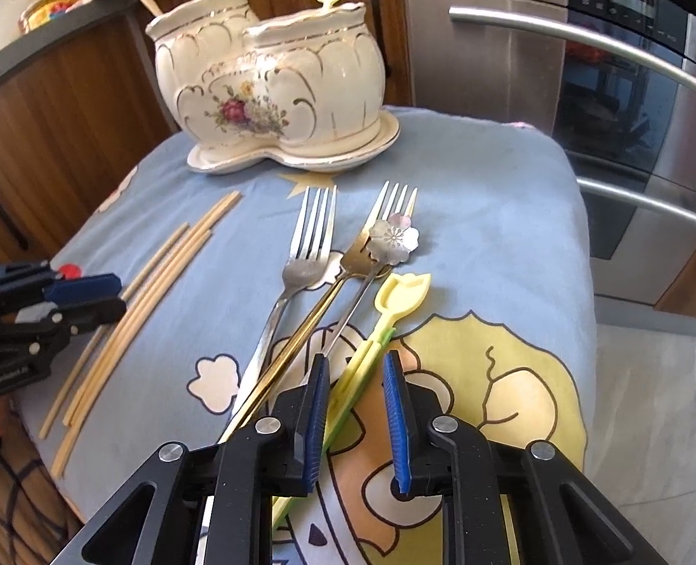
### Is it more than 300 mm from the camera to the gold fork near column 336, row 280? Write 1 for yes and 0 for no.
0

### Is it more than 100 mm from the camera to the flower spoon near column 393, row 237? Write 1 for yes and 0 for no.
1

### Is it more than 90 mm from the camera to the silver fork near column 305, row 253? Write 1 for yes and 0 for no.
1

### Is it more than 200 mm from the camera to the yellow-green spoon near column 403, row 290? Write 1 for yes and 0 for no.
0

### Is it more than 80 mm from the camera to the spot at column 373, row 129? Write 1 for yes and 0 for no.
1

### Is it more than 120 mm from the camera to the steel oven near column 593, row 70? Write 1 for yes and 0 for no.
1

